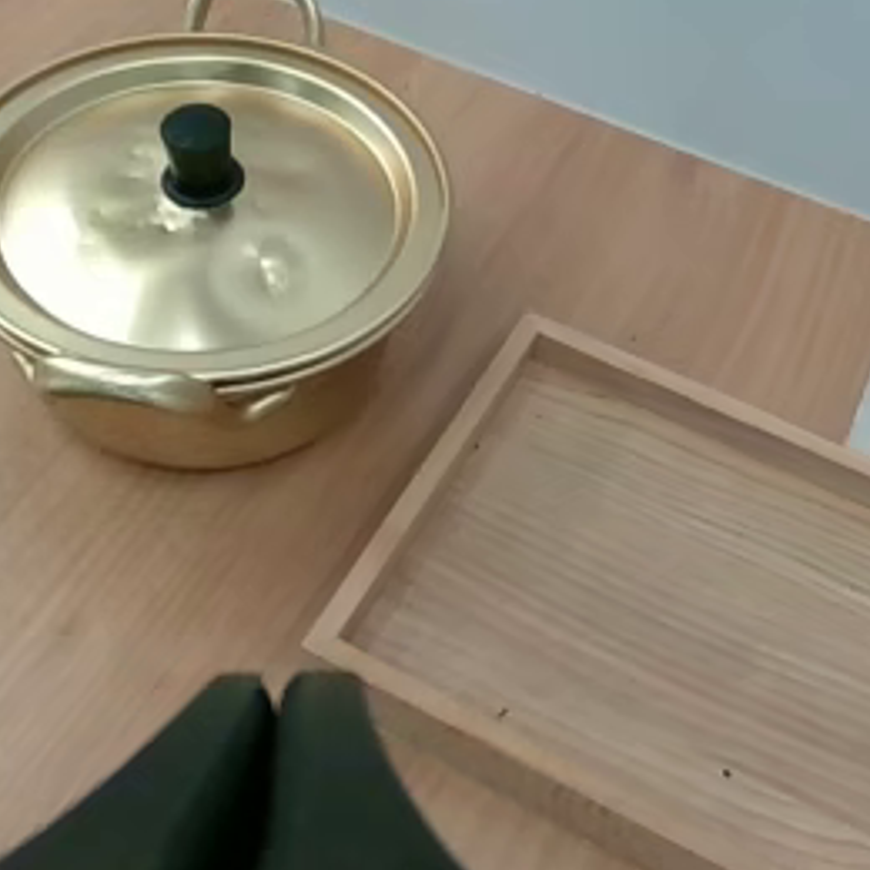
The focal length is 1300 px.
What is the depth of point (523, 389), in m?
0.472
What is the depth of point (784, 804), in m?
0.379
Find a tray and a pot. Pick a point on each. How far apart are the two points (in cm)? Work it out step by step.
Tray: at (794, 670), depth ≈ 40.8 cm
Pot: at (189, 235), depth ≈ 41.8 cm
Offset across the image ≈ 23.7 cm
Depth offset = 41.8 - 40.8 = 1.0 cm
Total distance = √(offset across the image² + depth offset²) = √(23.7² + 1.0²) = 23.7 cm
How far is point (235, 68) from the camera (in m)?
0.481
